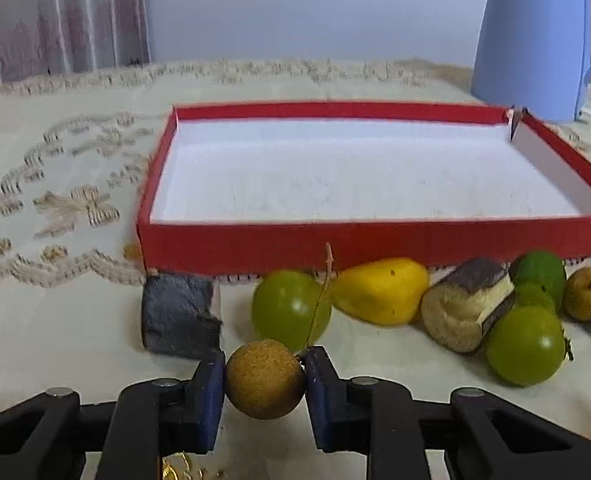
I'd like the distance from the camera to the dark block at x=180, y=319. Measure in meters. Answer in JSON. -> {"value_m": 0.188}
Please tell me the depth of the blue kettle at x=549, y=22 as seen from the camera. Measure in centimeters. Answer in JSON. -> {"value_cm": 47.5}
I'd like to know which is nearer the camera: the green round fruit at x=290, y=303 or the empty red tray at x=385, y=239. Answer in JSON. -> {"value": "green round fruit"}
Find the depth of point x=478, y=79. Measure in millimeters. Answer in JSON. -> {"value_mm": 571}
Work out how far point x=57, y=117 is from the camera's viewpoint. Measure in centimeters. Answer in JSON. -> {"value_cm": 47.2}
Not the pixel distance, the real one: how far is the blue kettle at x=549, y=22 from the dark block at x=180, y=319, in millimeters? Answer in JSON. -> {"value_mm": 537}
